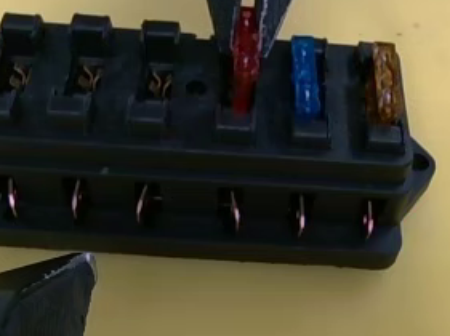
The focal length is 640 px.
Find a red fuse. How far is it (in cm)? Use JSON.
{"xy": [244, 40], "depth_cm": 13.0}
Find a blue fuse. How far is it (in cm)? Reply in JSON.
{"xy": [305, 56], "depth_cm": 14.1}
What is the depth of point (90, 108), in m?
0.13
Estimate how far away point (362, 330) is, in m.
0.14
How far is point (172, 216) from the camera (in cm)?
14.3
